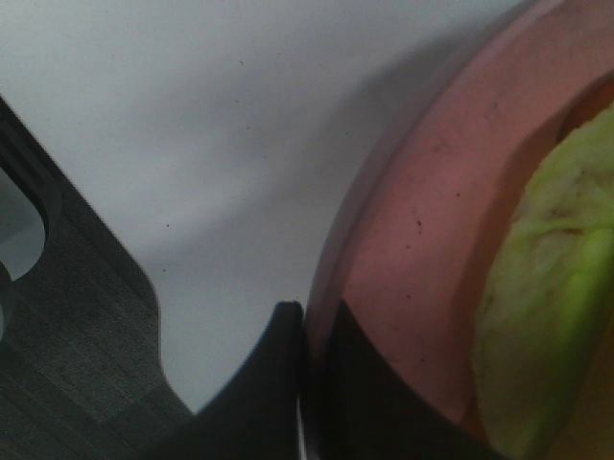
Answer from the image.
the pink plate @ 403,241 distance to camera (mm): 121
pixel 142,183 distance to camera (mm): 201
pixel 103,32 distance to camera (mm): 178
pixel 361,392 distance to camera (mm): 77
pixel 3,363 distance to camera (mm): 949
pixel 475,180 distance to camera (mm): 124
